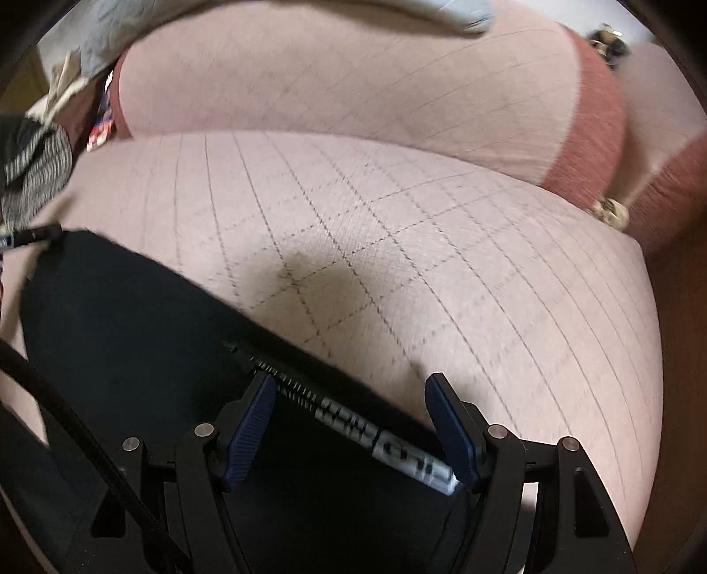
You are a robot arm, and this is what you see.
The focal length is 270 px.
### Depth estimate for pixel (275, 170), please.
It's 208 mm away.

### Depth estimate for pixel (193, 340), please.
It's 123 mm away.

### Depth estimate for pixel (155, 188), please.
It's 203 mm away.

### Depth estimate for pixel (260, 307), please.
It's 154 mm away.

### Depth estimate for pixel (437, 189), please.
It's 204 mm away.

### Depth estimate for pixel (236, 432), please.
It's 74 mm away.

